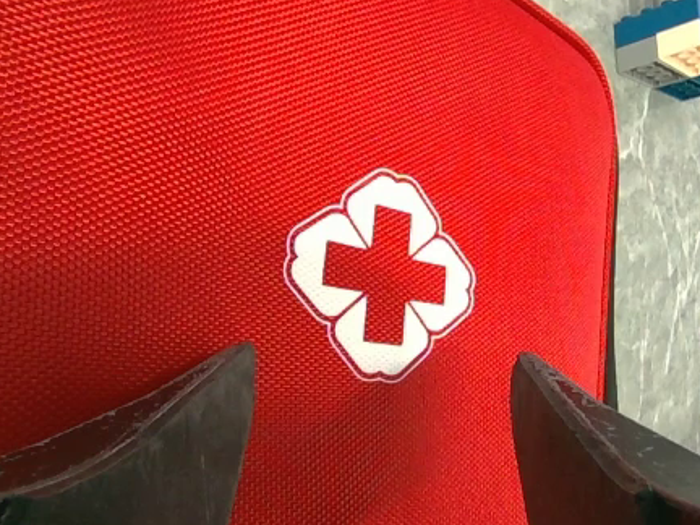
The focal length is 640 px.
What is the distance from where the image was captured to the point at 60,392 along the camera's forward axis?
4.80 inches

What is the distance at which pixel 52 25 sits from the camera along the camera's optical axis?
0.127 metres

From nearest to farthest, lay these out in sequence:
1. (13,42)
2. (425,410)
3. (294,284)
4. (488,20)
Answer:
(13,42)
(294,284)
(425,410)
(488,20)

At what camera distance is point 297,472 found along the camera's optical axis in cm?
15.4

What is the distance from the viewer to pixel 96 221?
0.427 ft

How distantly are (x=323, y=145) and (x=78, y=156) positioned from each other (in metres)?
0.060

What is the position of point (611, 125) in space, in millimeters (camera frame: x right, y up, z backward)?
(110, 58, -260)

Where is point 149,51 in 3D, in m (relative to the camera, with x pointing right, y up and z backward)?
(-0.042, 0.045, -0.140)

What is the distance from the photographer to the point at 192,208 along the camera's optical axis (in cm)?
14.3

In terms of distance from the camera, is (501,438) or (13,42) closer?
(13,42)

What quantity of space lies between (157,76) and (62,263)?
0.147 ft

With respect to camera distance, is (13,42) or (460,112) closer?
(13,42)

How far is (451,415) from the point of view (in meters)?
0.187

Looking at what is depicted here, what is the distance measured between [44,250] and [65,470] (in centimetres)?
5.6

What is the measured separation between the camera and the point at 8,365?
0.116 m

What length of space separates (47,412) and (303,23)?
0.108 m

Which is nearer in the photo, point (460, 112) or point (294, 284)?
point (294, 284)

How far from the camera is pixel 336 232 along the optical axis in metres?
0.166

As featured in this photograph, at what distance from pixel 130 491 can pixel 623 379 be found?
0.435 metres

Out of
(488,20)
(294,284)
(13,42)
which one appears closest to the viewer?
(13,42)

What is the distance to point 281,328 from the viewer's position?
15.4 cm

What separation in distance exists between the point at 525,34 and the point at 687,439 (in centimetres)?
44.2

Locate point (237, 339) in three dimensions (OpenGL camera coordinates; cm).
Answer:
(-2.5, -1.8, -14.7)
